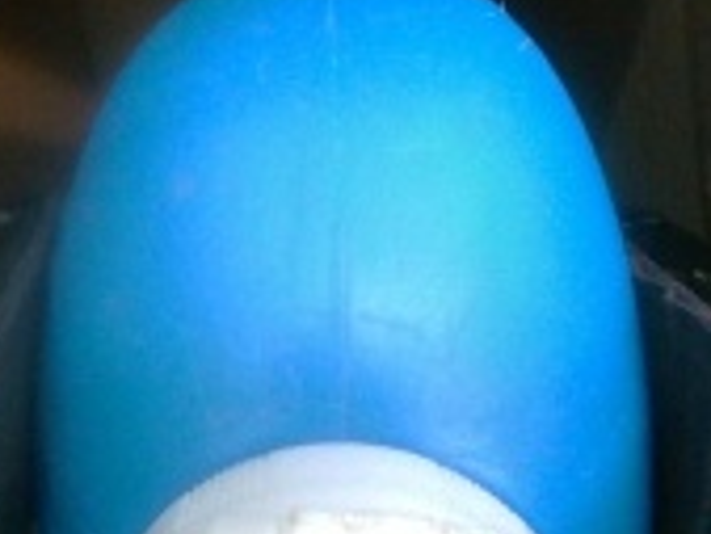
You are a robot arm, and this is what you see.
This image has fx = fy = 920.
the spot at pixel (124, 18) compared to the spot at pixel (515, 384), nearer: spot at pixel (515, 384)
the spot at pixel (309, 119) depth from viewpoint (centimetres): 7.7
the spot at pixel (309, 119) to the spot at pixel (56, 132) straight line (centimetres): 11.7
